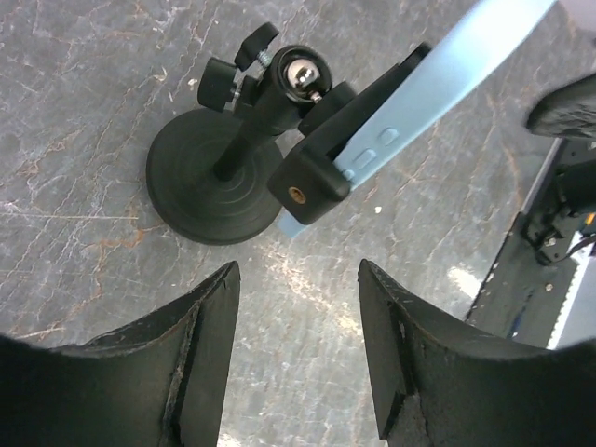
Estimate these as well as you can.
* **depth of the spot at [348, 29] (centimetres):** 37.4
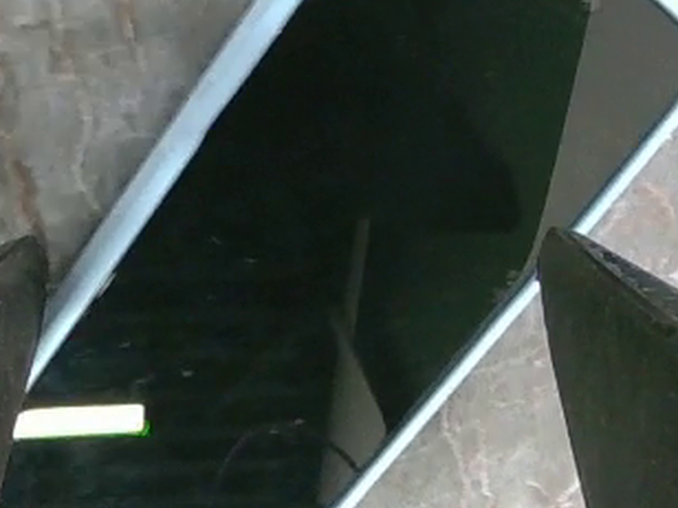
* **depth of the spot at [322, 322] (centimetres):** 16.7
